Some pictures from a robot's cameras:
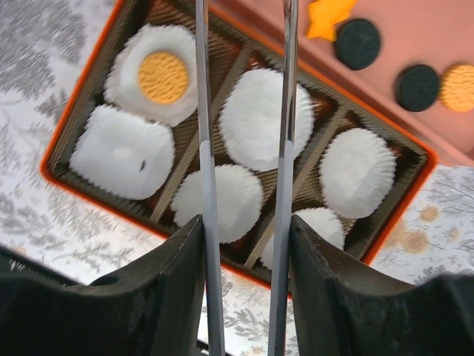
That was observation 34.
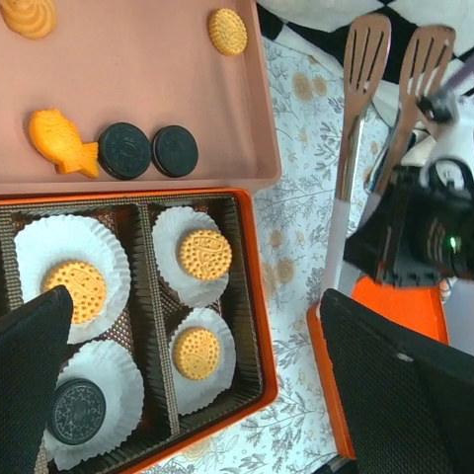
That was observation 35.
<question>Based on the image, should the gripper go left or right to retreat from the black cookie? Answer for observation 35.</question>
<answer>right</answer>
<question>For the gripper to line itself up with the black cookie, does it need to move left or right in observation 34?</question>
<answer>right</answer>
